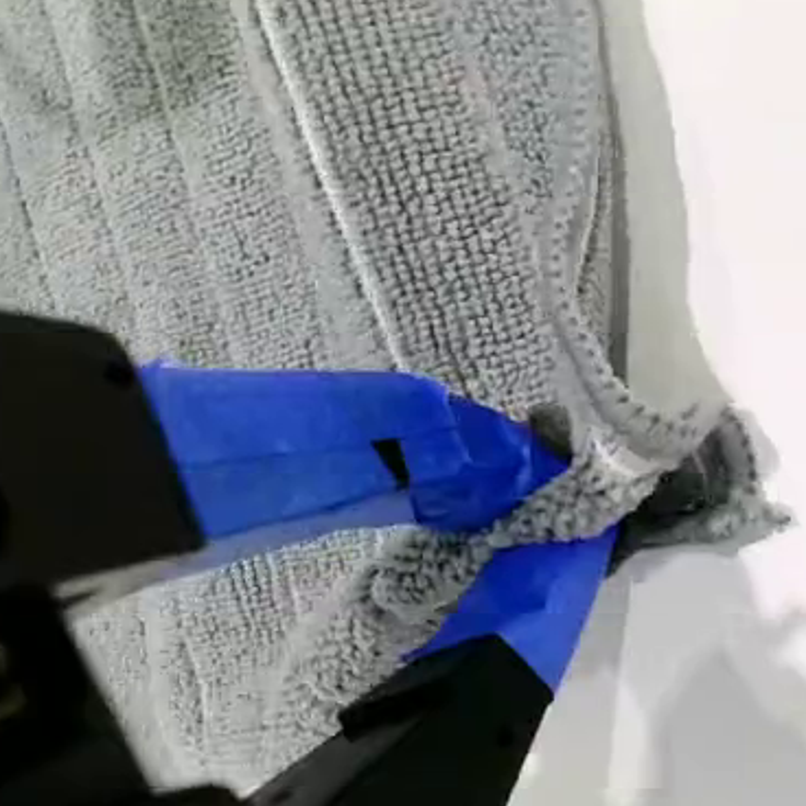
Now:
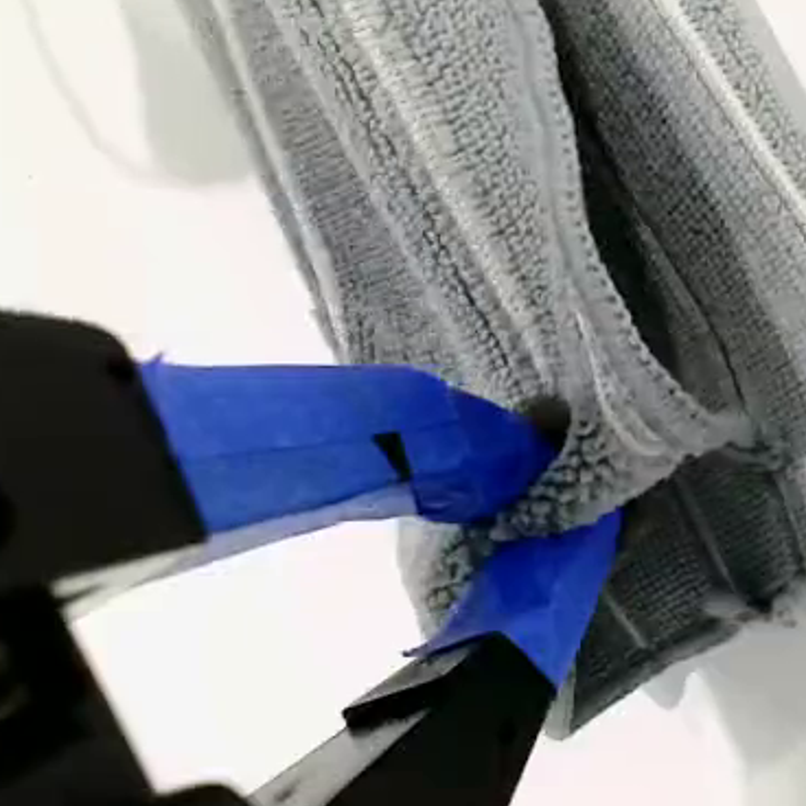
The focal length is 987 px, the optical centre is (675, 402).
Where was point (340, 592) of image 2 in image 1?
out of view
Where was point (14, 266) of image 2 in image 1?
out of view
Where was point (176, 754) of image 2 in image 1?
out of view
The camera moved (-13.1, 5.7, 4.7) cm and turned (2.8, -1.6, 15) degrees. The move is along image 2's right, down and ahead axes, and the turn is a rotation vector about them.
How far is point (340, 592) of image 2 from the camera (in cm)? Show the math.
In image 1: out of view, so can't triangulate
Depth ≈ 22.5 cm
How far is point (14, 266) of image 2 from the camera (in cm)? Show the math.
In image 1: out of view, so can't triangulate
Depth ≈ 25.2 cm
